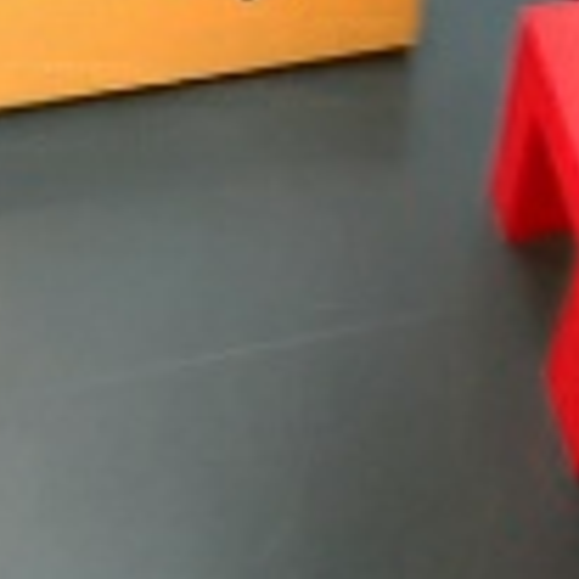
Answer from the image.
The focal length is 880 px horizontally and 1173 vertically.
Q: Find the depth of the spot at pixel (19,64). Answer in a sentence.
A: Measured from the camera, the spot at pixel (19,64) is 33.1 cm away.
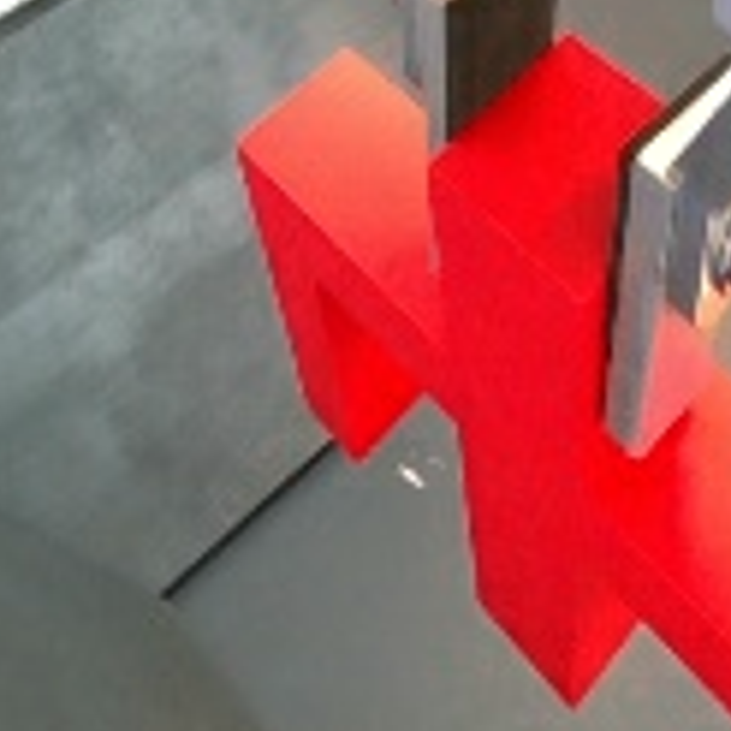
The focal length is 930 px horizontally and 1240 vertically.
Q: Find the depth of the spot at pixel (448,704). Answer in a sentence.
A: Measured from the camera, the spot at pixel (448,704) is 40.8 cm away.
